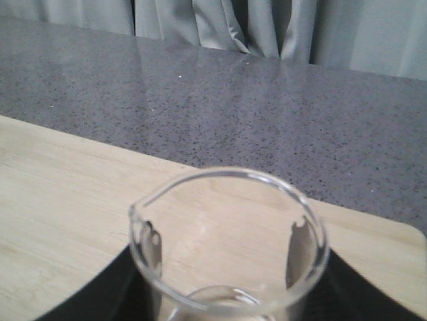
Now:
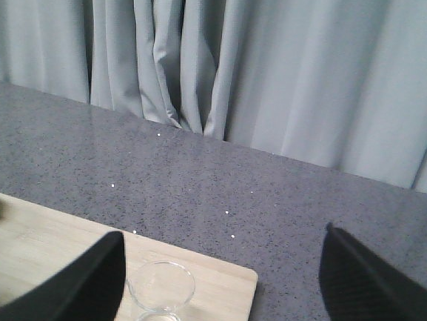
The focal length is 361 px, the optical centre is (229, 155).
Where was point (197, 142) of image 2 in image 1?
[272, 66]
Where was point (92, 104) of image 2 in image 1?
[138, 35]
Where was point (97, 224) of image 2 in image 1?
[118, 148]
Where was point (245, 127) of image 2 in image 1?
[341, 43]
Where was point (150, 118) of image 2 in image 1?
[208, 45]
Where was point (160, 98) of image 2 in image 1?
[220, 12]
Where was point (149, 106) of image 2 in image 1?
[207, 29]
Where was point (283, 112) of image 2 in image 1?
[402, 7]
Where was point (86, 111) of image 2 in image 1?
[129, 42]
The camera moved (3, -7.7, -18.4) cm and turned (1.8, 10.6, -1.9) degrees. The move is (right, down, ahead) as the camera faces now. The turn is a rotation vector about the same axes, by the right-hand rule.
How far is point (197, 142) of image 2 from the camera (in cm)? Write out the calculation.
Same point in image 1: (272, 66)
Lens distortion: small
With the camera's turn undone = (272, 66) rotated by (-1.8, -10.6, 1.9) degrees = (208, 79)
Disparity in y = 79 - 142 = -63 px
Pixels from centre = 79 - 155 = -76 px
Depth = (focal length × move down - pixels from centre × move ahead) / disparity = (361 × (-7.7) - (-76) × (-18.4)) / (-63) = (-2779.7 - 1398.4) / (-63) = -4178.1 / (-63) = 66.3 cm
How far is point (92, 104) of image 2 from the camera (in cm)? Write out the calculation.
Same point in image 1: (138, 35)
Lens distortion: small
With the camera's turn undone = (138, 35) rotated by (-1.8, -10.6, 1.9) degrees = (68, 36)
Disparity in y = 36 - 104 = -68 px
Pixels from centre = 36 - 155 = -119 px
Depth = (focal length × move down - pixels from centre × move ahead) / disparity = (361 × (-7.7) - (-119) × (-18.4)) / (-68) = (-2779.7 - 2189.6) / (-68) = -4969.3 / (-68) = 73.1 cm
